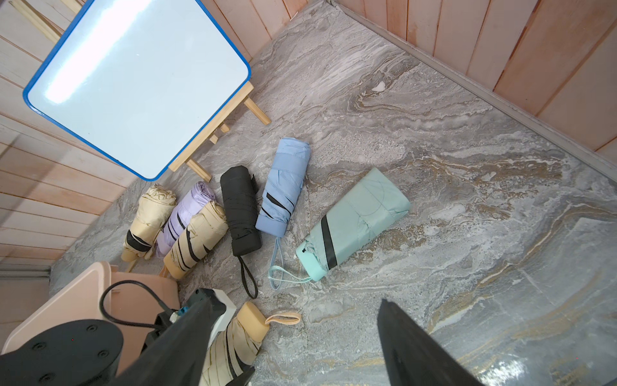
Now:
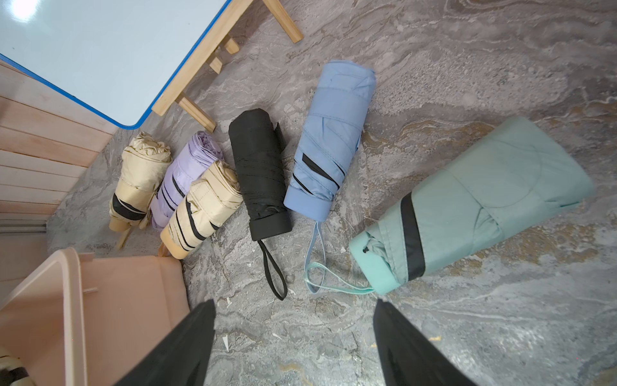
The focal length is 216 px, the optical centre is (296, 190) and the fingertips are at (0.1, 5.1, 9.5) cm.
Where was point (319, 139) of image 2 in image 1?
[276, 183]
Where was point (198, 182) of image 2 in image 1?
[197, 216]
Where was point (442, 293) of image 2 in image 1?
[353, 277]
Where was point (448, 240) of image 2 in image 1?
[345, 237]
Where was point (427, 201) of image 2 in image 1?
[334, 215]
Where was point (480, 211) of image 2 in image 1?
[359, 218]
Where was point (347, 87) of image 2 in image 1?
[292, 152]
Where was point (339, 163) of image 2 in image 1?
[289, 198]
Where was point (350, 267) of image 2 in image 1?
[299, 268]
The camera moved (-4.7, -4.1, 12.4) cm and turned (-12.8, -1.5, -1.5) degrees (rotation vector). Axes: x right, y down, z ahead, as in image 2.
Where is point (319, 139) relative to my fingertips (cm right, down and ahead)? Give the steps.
Same point in image 1: (276, 183)
Lens distortion: small
Corrected for the turn = (276, 183) rotated by (12.8, 1.5, 1.5) degrees = (282, 133)
Shift in x = 282 − 319 = -37 px
Pixels from centre = 282 − 296 = -14 px
Depth = (focal length × move right − pixels from centre × move ahead) / shift = (216 × (-4.7) − (-14) × 12.4) / (-37) = (-1015.2 − (-173.6)) / (-37) = -841.6 / (-37) = 22.7 cm
Right of the camera ≈ 2.4 cm
Down from the camera ≈ -5.0 cm
Offset = (right, down, depth) − fingertips = (2.4, -5.0, 22.7) − (0.1, 5.1, 9.5) = (2.3, -10.1, 13.2) cm
Would closing now pinch that exact spot? no
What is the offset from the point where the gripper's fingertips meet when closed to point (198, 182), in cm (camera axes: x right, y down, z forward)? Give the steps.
Same point in image 1: (197, 216)
Lens distortion: small, but non-square pixels can throw off triangulation
Depth by eye ≈ 28.5 cm
Right of the camera ≈ -12.9 cm
Down from the camera ≈ -0.9 cm
Offset = (right, down, depth) − fingertips = (-12.9, -0.9, 28.5) − (0.1, 5.1, 9.5) = (-13.0, -6.0, 19.0) cm
Would closing now pinch that exact spot? no
